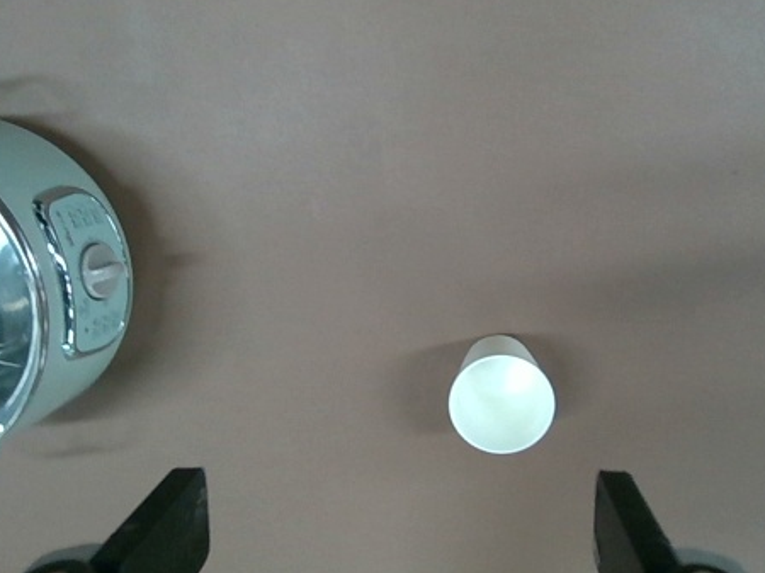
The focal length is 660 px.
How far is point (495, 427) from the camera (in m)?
0.481
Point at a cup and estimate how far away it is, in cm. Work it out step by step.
Position in the image: (502, 395)
Endpoints: (457, 374), (551, 421)
Size in the image = √((551 - 457)² + (421 - 374)²) = 105 px
True size ≈ 7.7 cm
Distance from the camera = focal length × true size / size in the image = 660 × 7.7 / 105 = 48.4 cm
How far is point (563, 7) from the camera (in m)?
0.510
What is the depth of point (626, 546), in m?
0.122
